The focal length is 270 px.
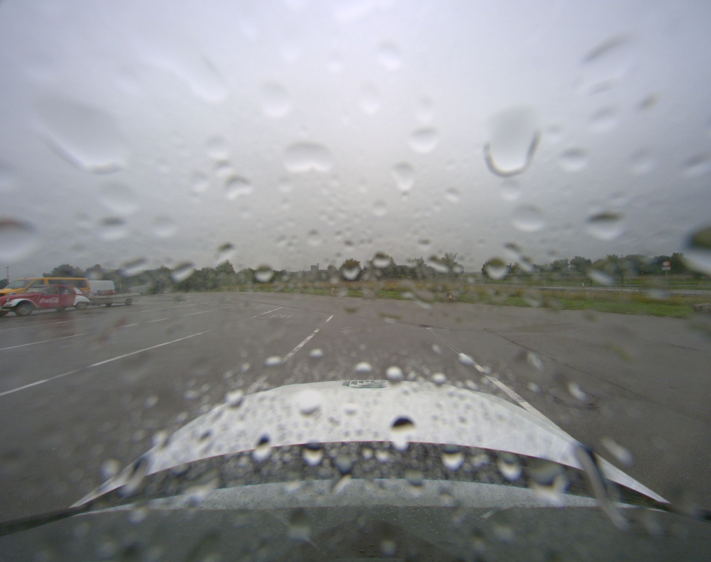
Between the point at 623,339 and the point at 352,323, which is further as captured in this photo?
the point at 352,323

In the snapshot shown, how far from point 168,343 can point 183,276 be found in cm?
7327

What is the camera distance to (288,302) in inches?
749

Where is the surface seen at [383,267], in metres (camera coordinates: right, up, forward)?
(4.75, 2.52, 54.85)

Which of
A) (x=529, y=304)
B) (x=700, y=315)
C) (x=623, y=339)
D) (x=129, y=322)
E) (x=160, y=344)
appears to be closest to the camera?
(x=623, y=339)

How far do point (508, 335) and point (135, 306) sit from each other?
70.2 feet

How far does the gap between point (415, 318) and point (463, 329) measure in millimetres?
2514

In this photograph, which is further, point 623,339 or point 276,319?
point 276,319

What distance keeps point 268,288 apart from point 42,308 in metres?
27.2

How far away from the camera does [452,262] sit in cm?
6616

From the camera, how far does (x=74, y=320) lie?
49.0 ft

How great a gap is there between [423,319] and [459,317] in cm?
146

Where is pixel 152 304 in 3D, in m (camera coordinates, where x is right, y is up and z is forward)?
(-14.84, -1.78, 19.03)

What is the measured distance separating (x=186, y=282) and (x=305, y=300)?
227 feet

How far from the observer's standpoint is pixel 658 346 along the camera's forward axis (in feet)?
17.6

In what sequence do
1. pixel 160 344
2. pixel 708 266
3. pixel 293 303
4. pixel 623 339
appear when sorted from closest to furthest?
1. pixel 623 339
2. pixel 160 344
3. pixel 293 303
4. pixel 708 266

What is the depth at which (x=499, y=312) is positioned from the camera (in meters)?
10.9

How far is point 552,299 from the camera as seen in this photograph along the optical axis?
1170cm

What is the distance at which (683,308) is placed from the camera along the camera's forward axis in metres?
9.36

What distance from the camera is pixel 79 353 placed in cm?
591

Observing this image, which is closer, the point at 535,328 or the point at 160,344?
the point at 160,344

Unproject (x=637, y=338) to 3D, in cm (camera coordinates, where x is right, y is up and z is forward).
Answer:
(635, -134, 610)

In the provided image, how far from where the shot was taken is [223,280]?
246 ft
